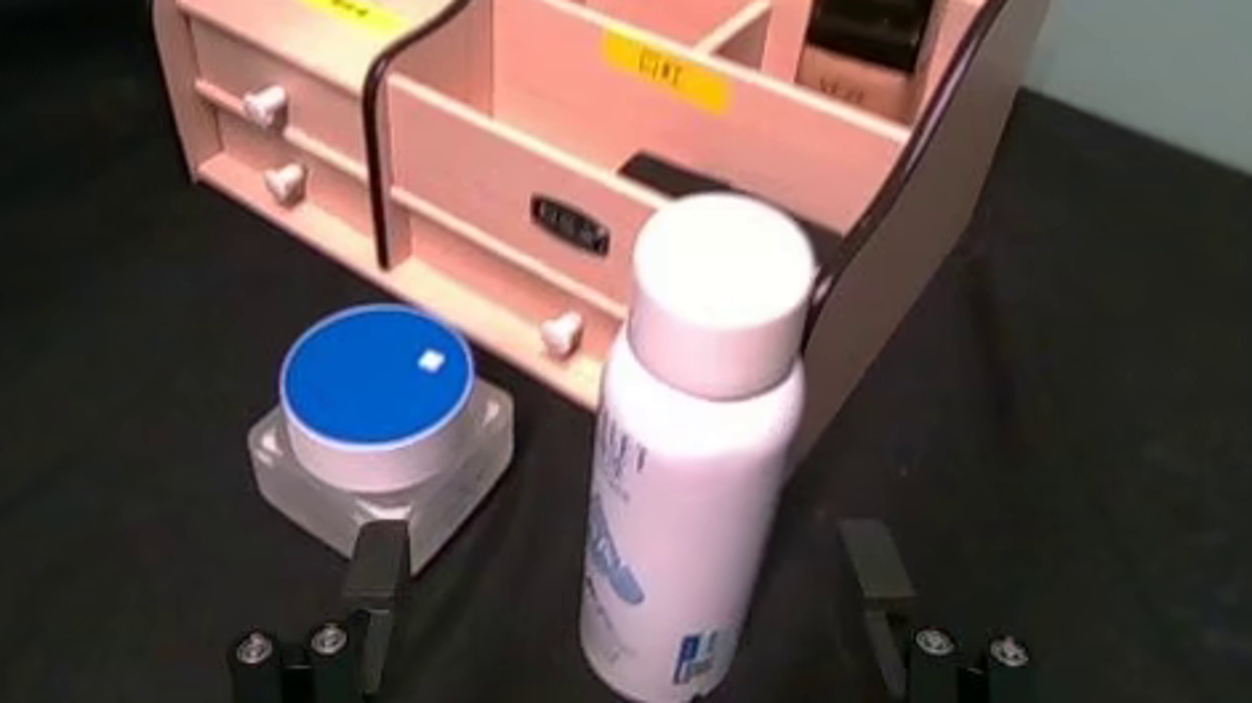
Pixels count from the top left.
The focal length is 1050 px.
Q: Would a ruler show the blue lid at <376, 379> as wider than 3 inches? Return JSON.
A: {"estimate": false}
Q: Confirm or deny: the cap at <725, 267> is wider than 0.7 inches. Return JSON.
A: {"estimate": true}
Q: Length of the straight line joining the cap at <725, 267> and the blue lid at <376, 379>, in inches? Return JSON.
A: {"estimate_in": 5.0}
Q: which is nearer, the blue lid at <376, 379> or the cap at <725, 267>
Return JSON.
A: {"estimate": "cap"}
